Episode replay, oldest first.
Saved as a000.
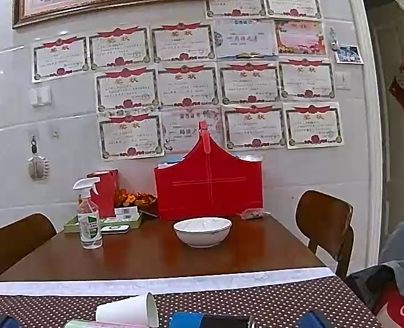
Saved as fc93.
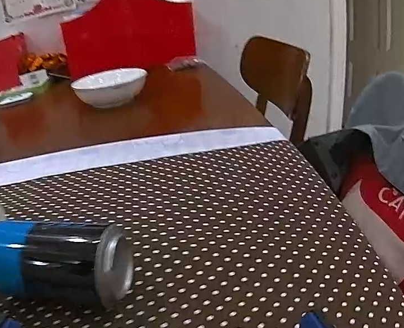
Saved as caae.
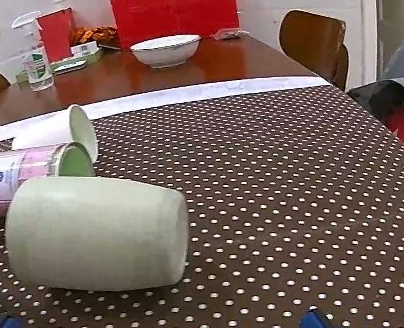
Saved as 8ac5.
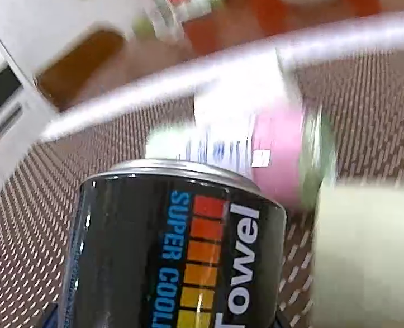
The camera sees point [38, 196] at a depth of 432 millimeters.
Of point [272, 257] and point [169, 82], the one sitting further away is point [169, 82].
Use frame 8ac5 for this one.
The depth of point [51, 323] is 85 millimeters.
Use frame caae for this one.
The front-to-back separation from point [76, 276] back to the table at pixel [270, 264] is 37 millimeters.
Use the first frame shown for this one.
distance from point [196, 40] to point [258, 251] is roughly 1001 millimeters
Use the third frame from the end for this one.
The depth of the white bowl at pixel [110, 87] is 684 millimeters.
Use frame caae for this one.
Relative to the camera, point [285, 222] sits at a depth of 268 millimeters.
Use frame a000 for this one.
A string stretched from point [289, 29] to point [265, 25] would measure 114 millimeters.
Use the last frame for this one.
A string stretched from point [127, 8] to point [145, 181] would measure 1376 millimeters.
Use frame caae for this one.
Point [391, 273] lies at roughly 207 millimeters from the camera.
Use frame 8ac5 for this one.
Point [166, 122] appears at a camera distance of 441 millimeters.
